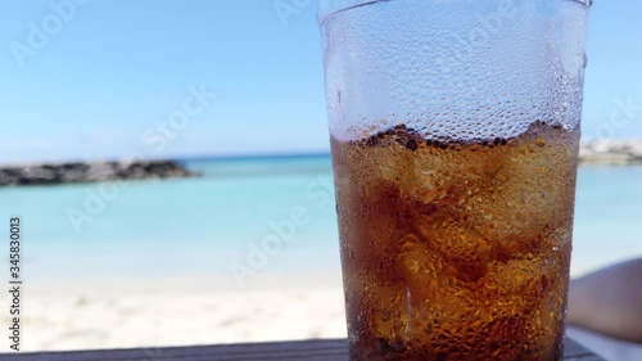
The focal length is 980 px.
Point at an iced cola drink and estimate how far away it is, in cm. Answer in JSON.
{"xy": [456, 244], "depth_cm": 30.2}
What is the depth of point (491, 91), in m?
0.296
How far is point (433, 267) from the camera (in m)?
0.303
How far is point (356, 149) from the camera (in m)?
0.322
